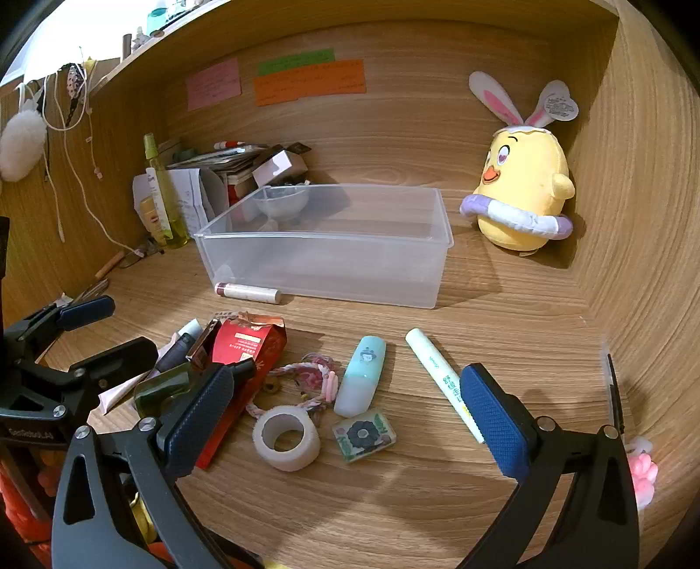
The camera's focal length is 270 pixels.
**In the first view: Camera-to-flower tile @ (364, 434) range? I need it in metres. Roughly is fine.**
0.15 meters, roughly.

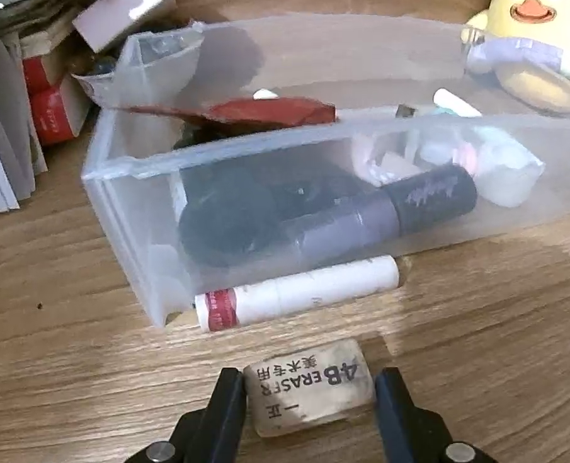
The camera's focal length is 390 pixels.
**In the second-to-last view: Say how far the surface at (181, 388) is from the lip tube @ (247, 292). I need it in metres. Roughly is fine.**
0.15 meters

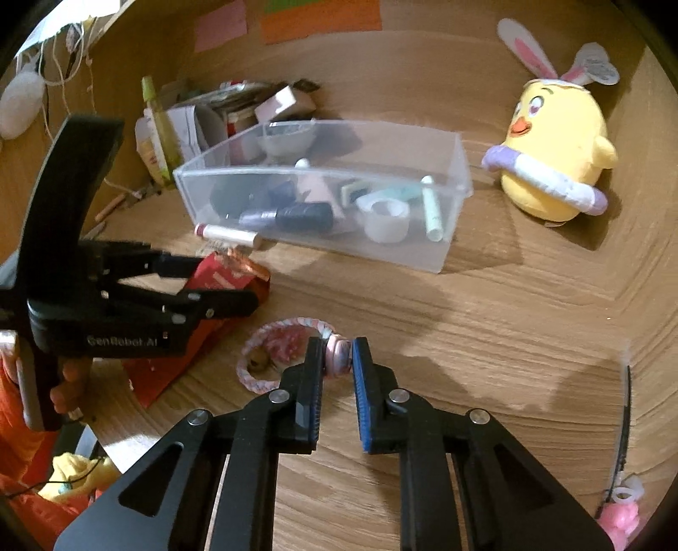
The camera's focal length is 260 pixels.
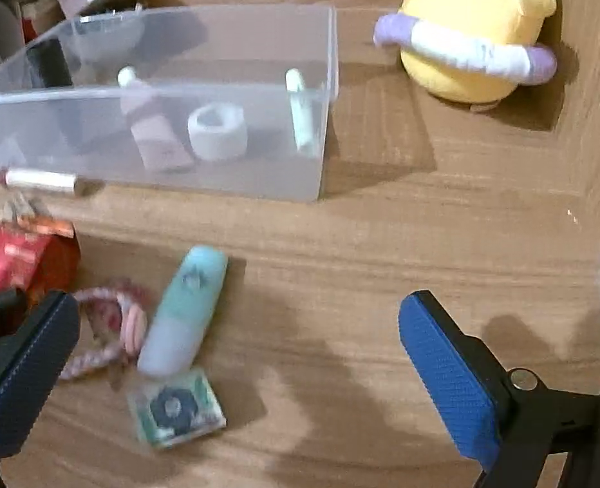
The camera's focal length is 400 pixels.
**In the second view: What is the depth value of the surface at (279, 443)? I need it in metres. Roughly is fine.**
Depth: 0.12 meters.

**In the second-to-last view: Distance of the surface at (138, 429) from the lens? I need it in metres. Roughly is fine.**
Its depth is about 0.12 meters.

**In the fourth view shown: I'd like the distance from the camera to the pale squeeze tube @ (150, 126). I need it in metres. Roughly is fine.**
That's 0.21 meters.

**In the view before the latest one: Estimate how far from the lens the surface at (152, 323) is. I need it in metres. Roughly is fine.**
The depth is 0.09 meters.

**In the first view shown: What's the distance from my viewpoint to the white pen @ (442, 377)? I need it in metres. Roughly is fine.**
Looks like 0.18 meters.

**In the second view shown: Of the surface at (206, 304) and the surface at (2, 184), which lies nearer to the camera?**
Closer: the surface at (206, 304)

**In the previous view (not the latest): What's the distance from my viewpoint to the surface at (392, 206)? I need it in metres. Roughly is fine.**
Maybe 0.16 meters.

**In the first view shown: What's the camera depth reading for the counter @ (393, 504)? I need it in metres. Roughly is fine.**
It's roughly 0.12 meters from the lens.

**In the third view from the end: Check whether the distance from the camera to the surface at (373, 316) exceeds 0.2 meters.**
No.

